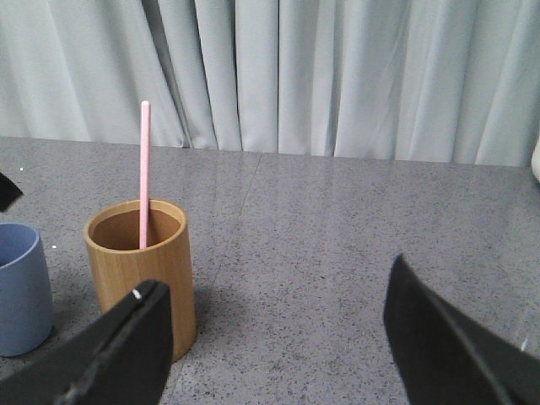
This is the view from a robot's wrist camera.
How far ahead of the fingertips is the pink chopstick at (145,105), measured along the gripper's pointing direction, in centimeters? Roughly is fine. 28 cm.
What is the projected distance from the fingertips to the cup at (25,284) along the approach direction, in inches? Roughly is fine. The cup at (25,284) is 8 in ahead.
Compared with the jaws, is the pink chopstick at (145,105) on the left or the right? Left, that's it.
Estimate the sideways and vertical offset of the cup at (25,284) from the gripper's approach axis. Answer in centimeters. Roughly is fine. It's 21 cm left and 13 cm down.
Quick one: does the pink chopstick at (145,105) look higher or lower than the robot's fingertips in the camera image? The pink chopstick at (145,105) is higher in the camera image.
